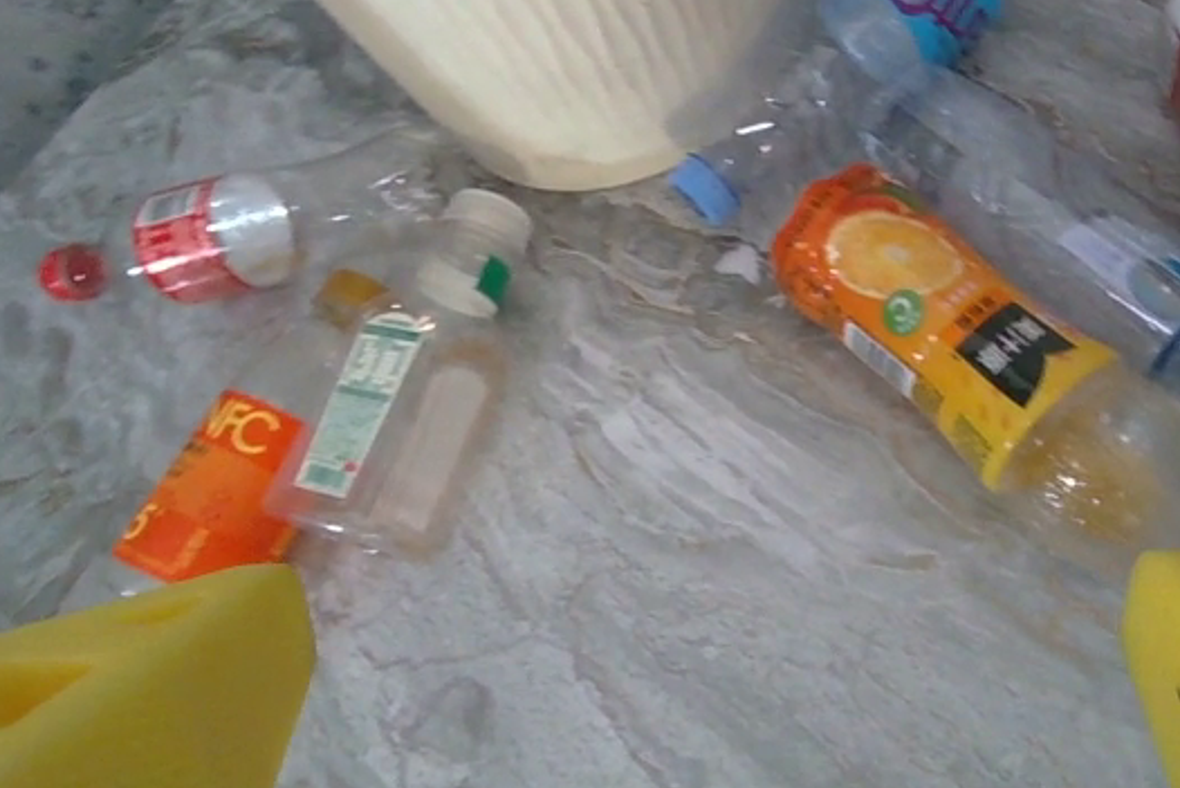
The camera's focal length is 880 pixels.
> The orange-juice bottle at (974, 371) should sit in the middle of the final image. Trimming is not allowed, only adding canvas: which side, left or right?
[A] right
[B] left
A
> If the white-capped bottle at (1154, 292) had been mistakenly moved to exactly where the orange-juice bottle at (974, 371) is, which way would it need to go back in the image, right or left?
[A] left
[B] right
B
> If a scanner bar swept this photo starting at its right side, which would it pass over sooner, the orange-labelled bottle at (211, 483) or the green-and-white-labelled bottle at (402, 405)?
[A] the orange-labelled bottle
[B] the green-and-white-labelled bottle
B
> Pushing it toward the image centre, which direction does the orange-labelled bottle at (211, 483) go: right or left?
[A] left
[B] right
B
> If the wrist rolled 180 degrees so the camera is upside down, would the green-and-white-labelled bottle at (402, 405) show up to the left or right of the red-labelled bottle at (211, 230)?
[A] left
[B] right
A
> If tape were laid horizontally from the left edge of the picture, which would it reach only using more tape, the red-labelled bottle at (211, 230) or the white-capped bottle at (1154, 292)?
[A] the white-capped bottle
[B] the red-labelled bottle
A
